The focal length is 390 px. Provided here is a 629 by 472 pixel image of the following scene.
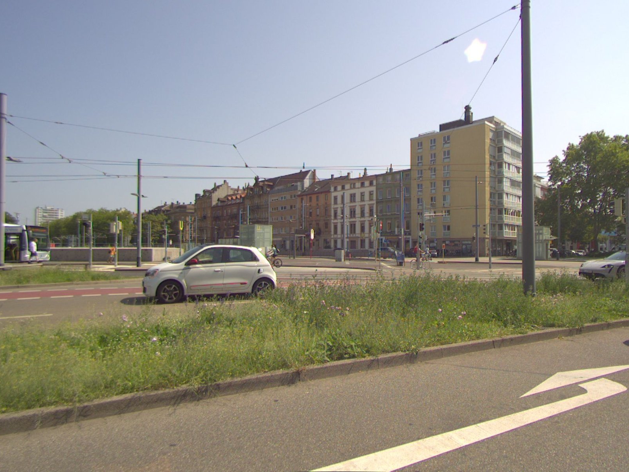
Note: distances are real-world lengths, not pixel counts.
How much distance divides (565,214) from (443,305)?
66112 mm

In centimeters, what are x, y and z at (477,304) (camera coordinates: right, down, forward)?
(297, 121, 688)

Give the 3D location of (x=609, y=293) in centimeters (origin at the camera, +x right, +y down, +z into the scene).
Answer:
(735, 137, 914)

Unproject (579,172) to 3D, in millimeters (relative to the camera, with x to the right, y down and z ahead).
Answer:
(43751, -10015, 61121)

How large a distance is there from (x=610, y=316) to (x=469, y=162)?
217ft

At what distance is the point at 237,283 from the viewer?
11.0 meters

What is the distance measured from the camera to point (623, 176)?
5489 centimetres

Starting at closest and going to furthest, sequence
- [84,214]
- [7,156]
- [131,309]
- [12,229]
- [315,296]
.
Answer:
[315,296] < [131,309] < [7,156] < [84,214] < [12,229]

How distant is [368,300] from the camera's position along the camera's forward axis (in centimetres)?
727

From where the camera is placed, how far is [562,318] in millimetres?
6378

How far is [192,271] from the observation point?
10.5 m

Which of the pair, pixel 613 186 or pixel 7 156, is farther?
pixel 613 186

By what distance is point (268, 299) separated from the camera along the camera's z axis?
7605 mm

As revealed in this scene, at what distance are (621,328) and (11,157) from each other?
21053 millimetres

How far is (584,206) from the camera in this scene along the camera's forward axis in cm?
7008

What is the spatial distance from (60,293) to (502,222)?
69.8m

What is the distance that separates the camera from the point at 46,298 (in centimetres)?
1054

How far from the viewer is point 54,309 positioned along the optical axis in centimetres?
879

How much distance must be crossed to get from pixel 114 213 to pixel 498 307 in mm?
28835

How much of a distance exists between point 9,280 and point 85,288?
362 cm

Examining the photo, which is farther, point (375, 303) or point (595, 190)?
point (595, 190)

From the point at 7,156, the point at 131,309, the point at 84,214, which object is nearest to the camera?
the point at 131,309

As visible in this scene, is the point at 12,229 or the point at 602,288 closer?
the point at 602,288
